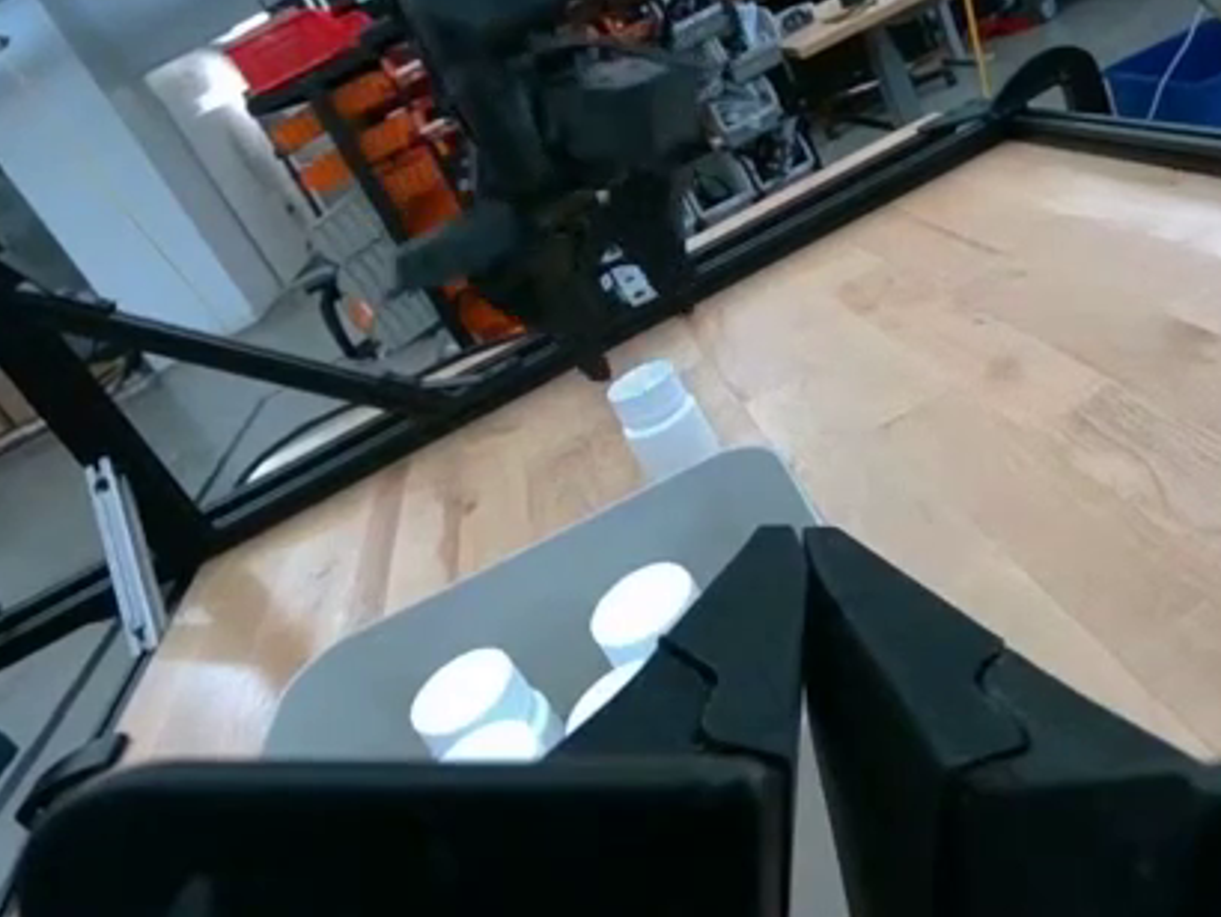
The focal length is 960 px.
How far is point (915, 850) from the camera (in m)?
0.065
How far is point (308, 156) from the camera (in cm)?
298.0
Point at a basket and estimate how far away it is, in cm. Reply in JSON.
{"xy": [308, 37], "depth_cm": 275.6}
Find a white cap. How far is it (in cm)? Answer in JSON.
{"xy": [644, 602], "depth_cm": 29.8}
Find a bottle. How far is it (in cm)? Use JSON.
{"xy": [656, 409], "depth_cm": 46.3}
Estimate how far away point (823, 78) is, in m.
3.142
